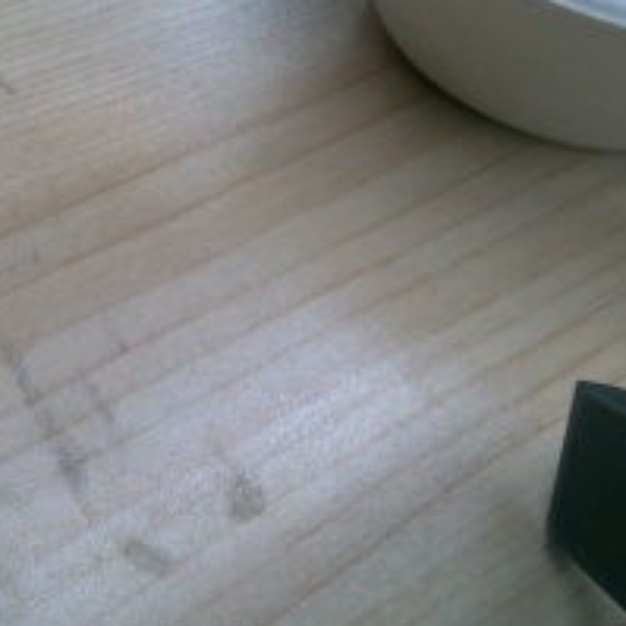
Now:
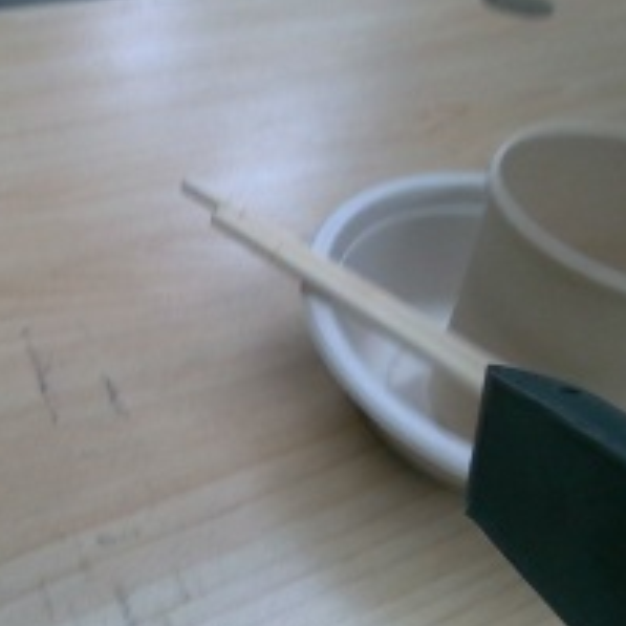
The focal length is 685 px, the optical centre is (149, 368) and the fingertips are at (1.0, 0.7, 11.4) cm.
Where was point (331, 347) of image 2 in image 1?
out of view
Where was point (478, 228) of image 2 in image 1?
out of view
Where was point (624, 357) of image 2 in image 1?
out of view
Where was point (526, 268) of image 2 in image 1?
out of view
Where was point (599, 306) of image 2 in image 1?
out of view
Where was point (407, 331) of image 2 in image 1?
out of view
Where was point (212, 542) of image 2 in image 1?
[161, 260]
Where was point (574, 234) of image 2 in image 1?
out of view
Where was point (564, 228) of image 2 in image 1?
out of view
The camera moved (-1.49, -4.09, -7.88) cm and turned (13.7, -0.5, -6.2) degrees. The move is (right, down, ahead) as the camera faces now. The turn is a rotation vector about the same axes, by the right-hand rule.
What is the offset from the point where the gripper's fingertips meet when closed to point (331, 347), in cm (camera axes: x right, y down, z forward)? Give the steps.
Match in image 1: out of view, so can't triangulate
Depth ≈ 19.6 cm
Right of the camera = (x - centre x) · depth / focal length = (331 - 149) · 19.6 / 685 = 5.2 cm
Down from the camera = (y - centre y) · depth / focal length = (347 - 368) · 19.6 / 685 = -0.6 cm
Offset = (right, down, depth) - fingertips = (5.2, -0.6, 19.6) - (1.0, 0.7, 11.4) = (4.2, -1.3, 8.2) cm
Would closing now pinch that exact spot? no
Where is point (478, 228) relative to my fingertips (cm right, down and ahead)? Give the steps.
Match in image 1: out of view, so can't triangulate
Depth ≈ 18.9 cm
Right of the camera = (x - centre x) · depth / focal length = (478 - 149) · 18.9 / 685 = 9.1 cm
Down from the camera = (y - centre y) · depth / focal length = (228 - 368) · 18.9 / 685 = -3.9 cm
Offset = (right, down, depth) - fingertips = (9.1, -3.9, 18.9) - (1.0, 0.7, 11.4) = (8.1, -4.6, 7.5) cm
Would closing now pinch that exact spot? no
